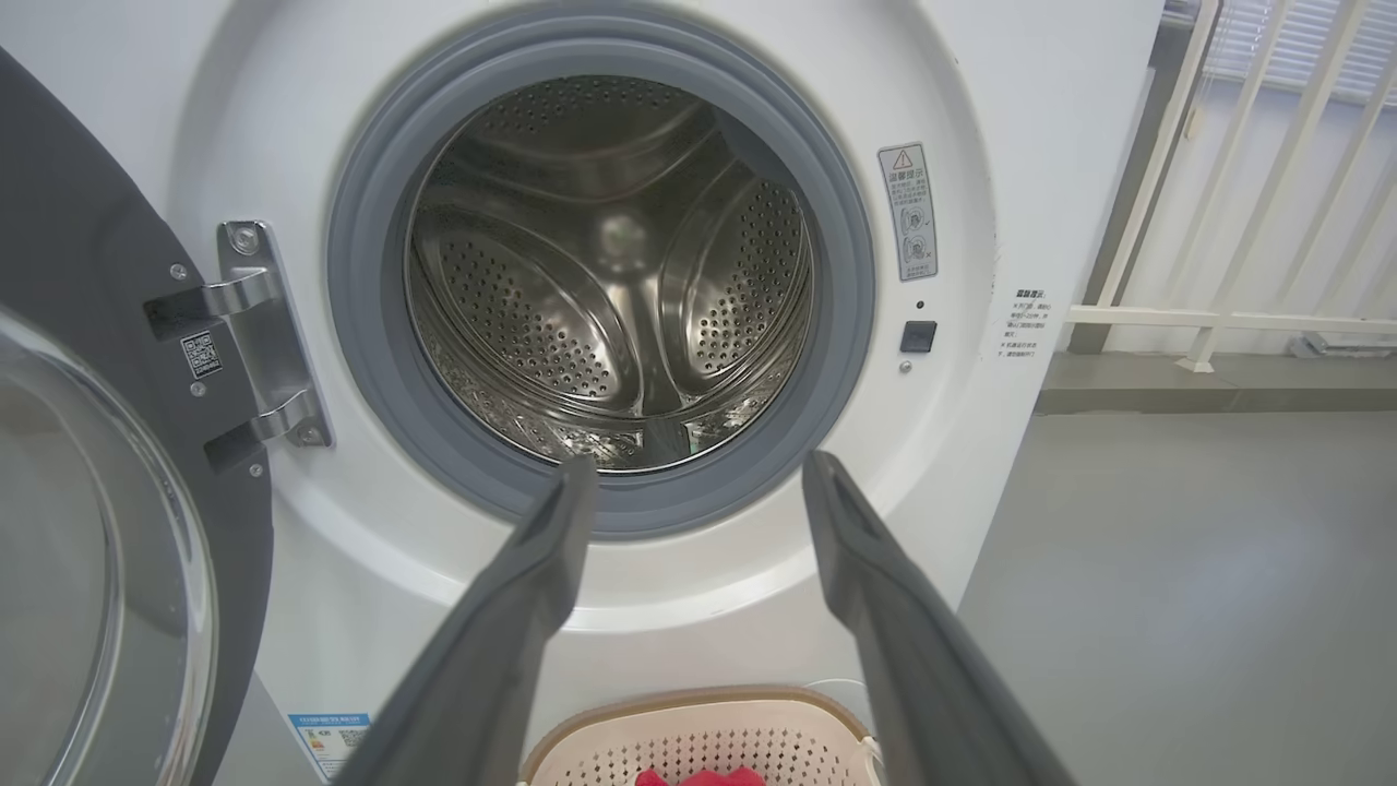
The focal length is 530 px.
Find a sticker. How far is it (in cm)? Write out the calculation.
Location: (907, 213)
Edge pixels: (899, 145), (923, 279)
Size in pixels = sqrt((923 - 899)^2 + (279 - 145)^2) = 136 px
Real size: about 8.1 cm
Distance from the camera = focal length * real size / size in pixels = 530 * 8.1 / 136 = 31.6 cm
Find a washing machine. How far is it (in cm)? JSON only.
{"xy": [982, 86], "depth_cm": 26.8}
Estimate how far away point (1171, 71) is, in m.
1.136
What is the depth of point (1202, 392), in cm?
126.8
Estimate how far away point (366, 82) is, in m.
0.246
